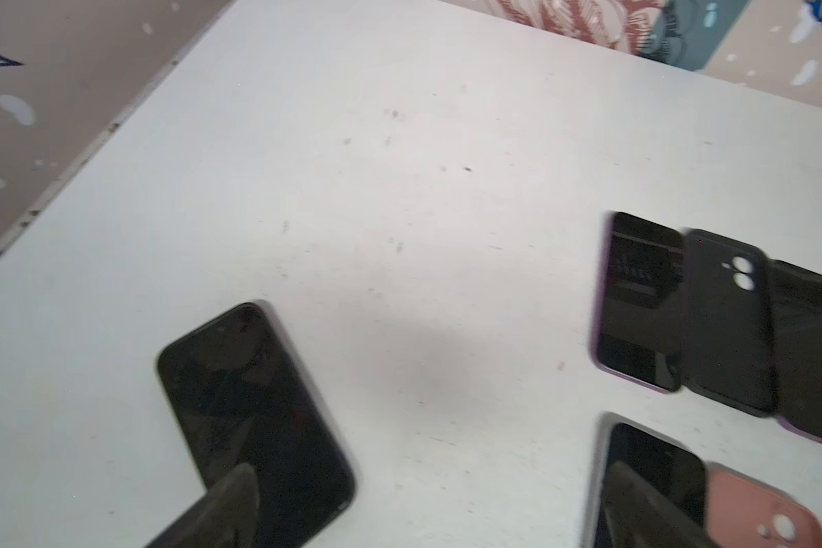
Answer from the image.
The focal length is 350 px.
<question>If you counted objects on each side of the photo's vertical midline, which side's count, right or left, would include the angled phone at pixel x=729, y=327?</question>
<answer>right</answer>
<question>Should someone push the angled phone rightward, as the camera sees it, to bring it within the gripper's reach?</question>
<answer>no</answer>
